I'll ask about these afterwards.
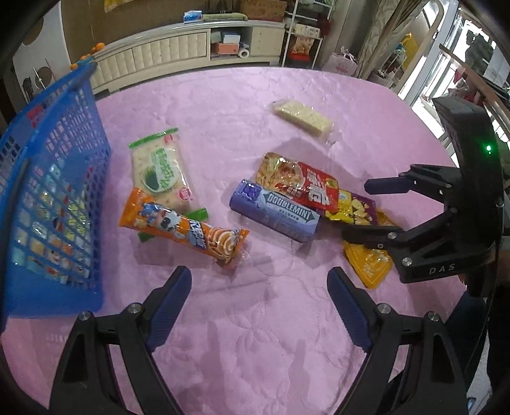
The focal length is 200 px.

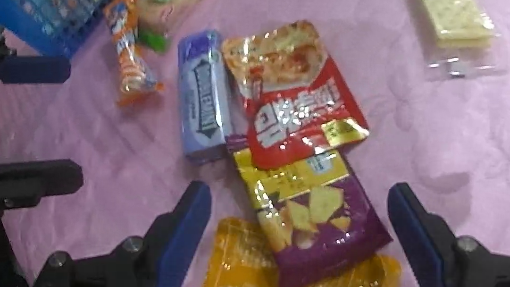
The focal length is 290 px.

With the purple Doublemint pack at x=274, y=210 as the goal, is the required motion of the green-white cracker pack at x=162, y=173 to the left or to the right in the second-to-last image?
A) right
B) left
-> A
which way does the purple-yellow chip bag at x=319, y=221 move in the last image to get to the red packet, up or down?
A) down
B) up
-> B
